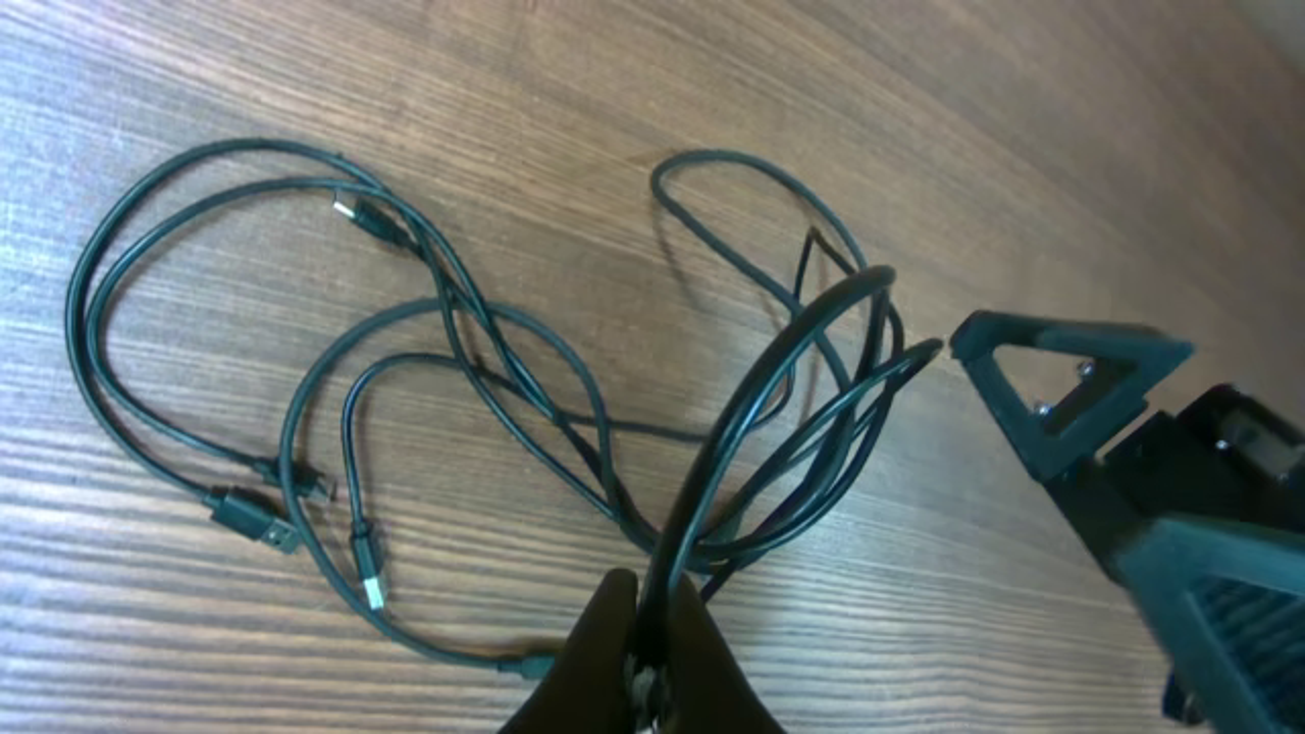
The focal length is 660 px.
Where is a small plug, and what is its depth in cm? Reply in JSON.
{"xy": [370, 559], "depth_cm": 24.0}
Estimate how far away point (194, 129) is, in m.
0.220
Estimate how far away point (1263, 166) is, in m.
0.577
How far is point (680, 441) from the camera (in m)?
0.308
